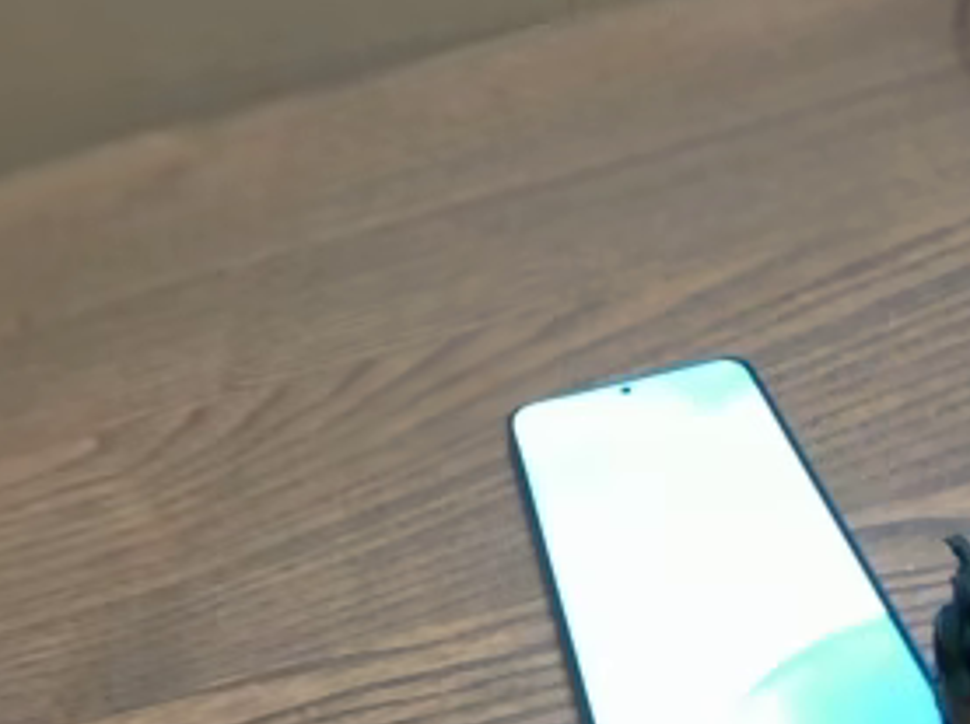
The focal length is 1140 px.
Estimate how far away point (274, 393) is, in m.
0.403
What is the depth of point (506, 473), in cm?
34.0
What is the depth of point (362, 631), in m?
0.304
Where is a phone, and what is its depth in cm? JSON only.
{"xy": [744, 662], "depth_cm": 25.9}
